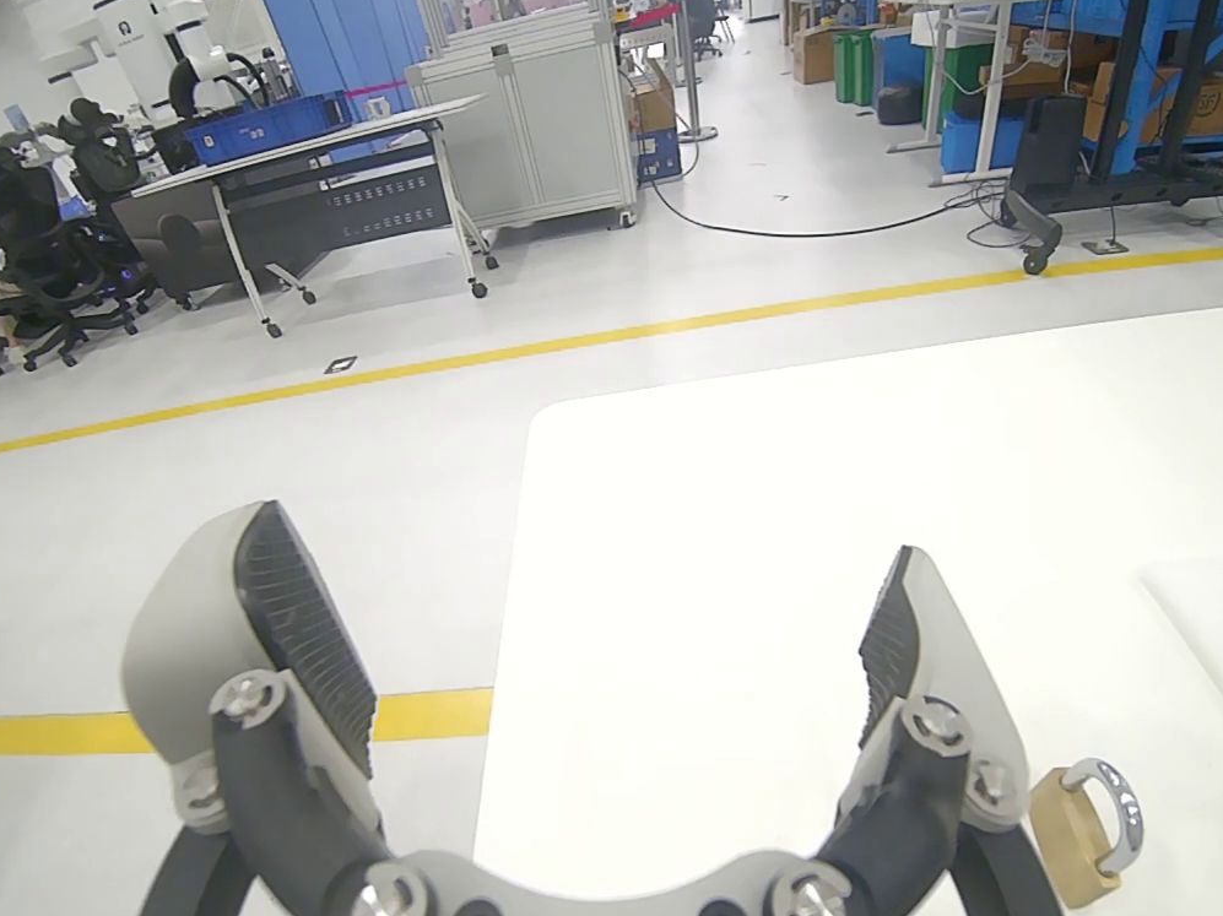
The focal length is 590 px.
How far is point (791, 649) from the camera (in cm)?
32.3
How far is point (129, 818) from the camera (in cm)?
118.8
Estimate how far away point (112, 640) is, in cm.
158.5
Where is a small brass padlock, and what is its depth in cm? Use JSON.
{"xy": [1086, 863], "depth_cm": 20.8}
